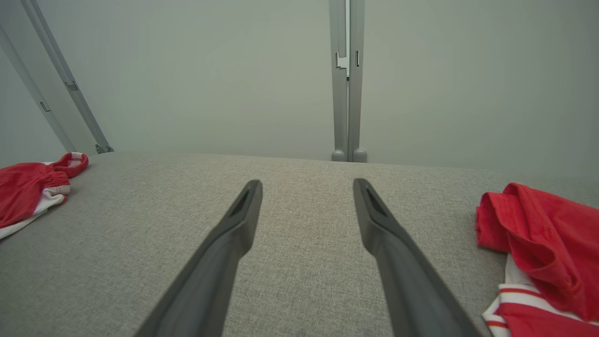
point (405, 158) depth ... 610 mm
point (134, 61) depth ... 646 mm
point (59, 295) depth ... 190 mm
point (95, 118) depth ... 799 mm
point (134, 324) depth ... 162 mm
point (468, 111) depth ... 510 mm
